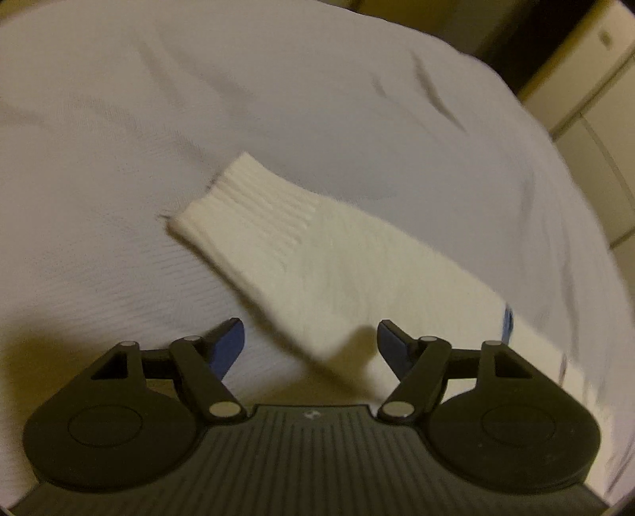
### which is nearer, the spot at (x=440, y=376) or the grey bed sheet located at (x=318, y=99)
the spot at (x=440, y=376)

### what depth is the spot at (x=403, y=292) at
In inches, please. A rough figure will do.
7 in

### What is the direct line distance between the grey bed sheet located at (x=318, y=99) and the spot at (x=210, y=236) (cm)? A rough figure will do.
15 cm

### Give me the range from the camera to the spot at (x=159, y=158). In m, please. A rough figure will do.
0.15 m

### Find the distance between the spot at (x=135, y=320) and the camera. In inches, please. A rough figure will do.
4 in

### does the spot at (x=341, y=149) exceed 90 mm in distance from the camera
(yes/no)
yes

